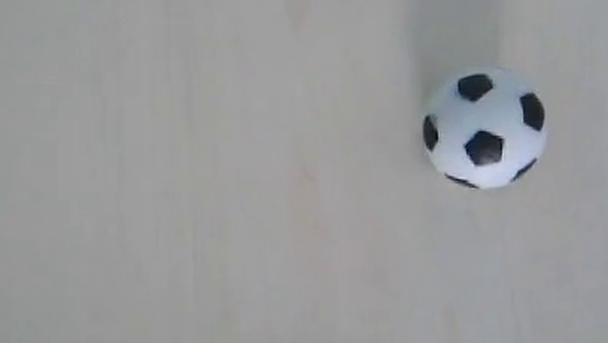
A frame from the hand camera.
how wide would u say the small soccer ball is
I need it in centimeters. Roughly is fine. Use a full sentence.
The small soccer ball has a width of 3 centimetres.
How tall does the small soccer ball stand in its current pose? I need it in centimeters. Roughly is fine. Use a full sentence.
The small soccer ball rises 3 centimetres from the table.
